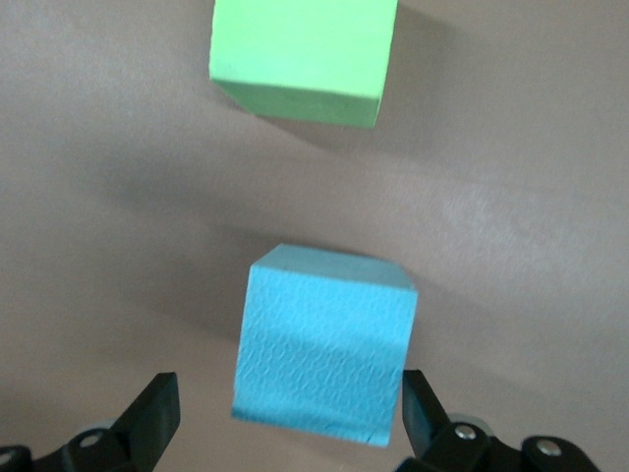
what depth is the blue block located at [325, 358] at
A. 8.8 cm
B. 19.9 cm
C. 13.2 cm
D. 30.1 cm
C

From where this photo was taken, how far away is point [491, 114]?
A. 9.2 cm
B. 17.7 cm
B

What's the camera depth reading for point [422, 448]?
A. 16.6 cm
B. 32.9 cm
C. 23.4 cm
D. 11.8 cm
D

Report the point-to-point distance between the blue block located at [325, 358] and point [422, 448].
A. 4.1 cm
B. 9.3 cm
C. 6.2 cm
D. 2.7 cm
A

Tell me the distance between the camera and point [472, 42].
A. 167.2 cm
B. 37.0 cm
C. 17.4 cm
D. 78.7 cm
C

Does the gap between the lens and point [97, 130] exceed 10 cm?
A. No
B. Yes
B

Could you estimate how far point [467, 324] is from the camera?
A. 19.0 cm
B. 28.2 cm
A

In three-dimensional space, how far apart are point [516, 275] and point [356, 154]?
A. 16.1 cm
B. 9.8 cm
B

